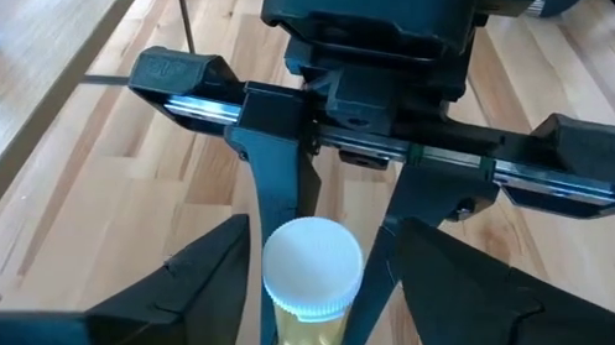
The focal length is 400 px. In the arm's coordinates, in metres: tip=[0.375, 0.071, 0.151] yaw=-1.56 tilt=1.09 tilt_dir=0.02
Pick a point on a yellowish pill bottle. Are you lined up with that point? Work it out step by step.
Yellowish pill bottle: pixel (311, 249)
Where the gripper would land if it went straight down: (330, 235)
Gap right in the picture ~ -0.006 m
Gap up in the picture ~ -0.010 m
Picture right, in the arm's axes = (cos(yaw), sin(yaw)) = (cos(-1.56), sin(-1.56)) = (0.011, -1.000)
Picture up, in the arm's axes = (-sin(yaw), cos(yaw)) = (1.000, 0.011)
Move = gap right * picture right + gap up * picture up = -0.006 * (0.011, -1.000) + (-0.010) * (1.000, 0.011) = (-0.010, 0.006) m
Goal = tip + move = (0.375, 0.071) + (-0.010, 0.006) = (0.365, 0.077) m
Length of the move = sqrt((-0.010)**2 + 0.006**2) = 0.012 m
Lined up (within 0.02 m)? 0.012 < 0.02, so yes
